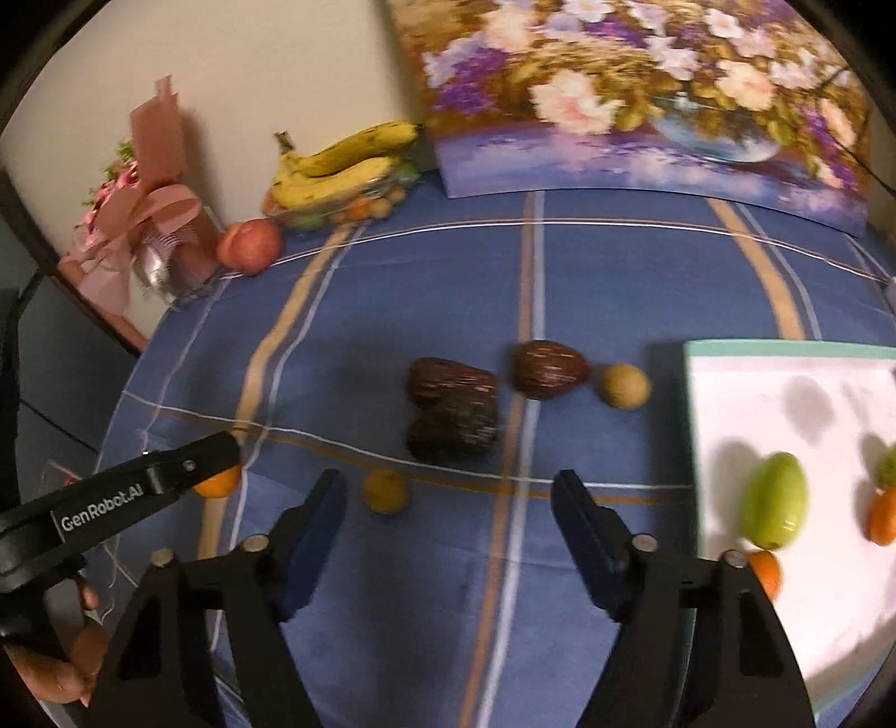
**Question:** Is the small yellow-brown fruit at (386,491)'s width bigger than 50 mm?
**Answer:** No.

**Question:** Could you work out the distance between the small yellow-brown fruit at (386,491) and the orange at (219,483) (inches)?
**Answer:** About 3.6 in.

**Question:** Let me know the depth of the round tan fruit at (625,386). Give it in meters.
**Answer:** About 0.165 m.

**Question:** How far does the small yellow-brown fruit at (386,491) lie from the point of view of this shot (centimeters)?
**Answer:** About 17.7 cm.

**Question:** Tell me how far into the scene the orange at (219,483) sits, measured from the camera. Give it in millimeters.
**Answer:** About 146 mm.

